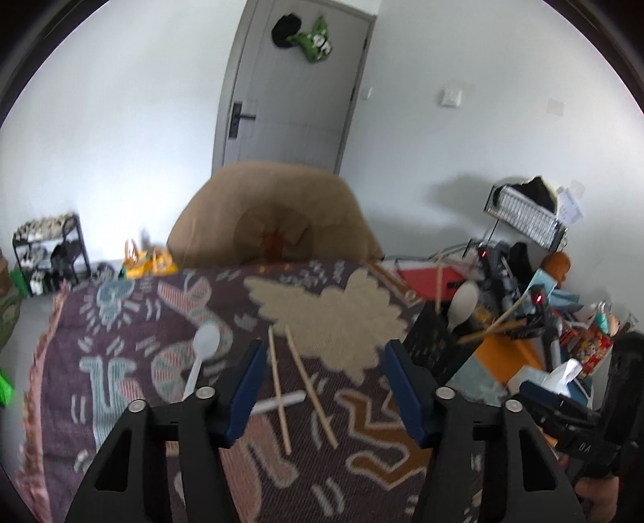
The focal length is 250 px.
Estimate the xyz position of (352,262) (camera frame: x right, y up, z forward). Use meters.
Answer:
(0.066, 0.039, 0.568)

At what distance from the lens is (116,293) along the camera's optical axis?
0.320 metres

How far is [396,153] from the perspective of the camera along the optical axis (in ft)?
3.806

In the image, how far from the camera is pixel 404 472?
20.3cm

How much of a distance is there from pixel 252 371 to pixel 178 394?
0.728 ft

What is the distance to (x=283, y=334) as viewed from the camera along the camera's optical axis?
1.144 feet

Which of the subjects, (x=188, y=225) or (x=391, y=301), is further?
(x=188, y=225)

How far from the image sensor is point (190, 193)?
4.446 feet

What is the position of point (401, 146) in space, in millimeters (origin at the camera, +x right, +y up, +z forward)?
(403, 699, 1117)

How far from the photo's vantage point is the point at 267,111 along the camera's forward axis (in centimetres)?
125.0

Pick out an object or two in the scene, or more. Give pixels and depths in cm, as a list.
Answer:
- tan chair (278,217): 64.5 cm
- white stick (293,399): 26.5 cm
- grey door (290,97): 124.0 cm
- white spoon (203,354): 27.6 cm
- patterned cloth (121,354): 23.9 cm

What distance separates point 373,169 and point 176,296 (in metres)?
1.321

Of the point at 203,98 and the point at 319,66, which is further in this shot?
the point at 319,66

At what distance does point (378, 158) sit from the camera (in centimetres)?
129.1

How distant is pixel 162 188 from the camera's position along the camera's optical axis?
1239mm

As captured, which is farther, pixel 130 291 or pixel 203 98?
pixel 203 98

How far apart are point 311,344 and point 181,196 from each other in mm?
1475

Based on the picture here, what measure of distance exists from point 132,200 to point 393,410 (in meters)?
1.731
